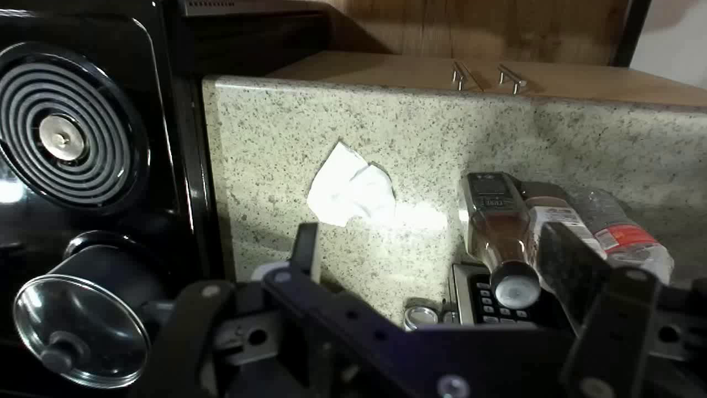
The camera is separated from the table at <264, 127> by 55.0 cm.
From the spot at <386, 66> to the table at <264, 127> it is 52.5 cm.
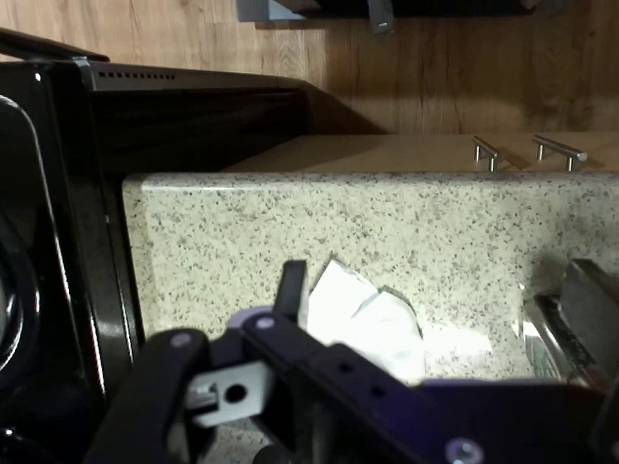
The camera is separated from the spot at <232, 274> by 43.9 cm.
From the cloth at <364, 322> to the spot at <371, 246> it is 6.9 cm.
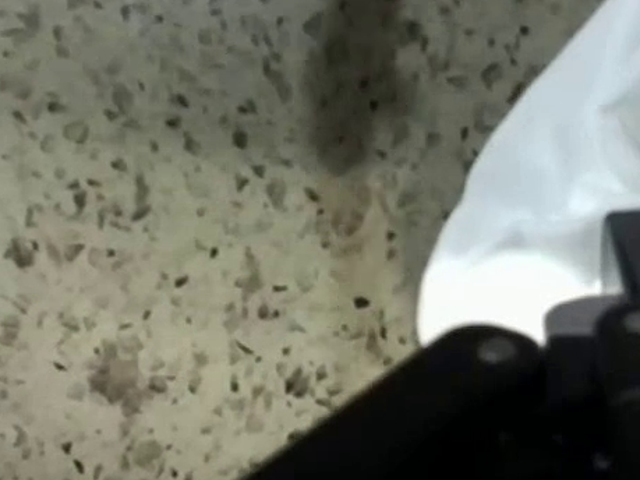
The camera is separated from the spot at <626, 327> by 12.3 cm.
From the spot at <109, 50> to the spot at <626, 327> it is 12.5 cm.
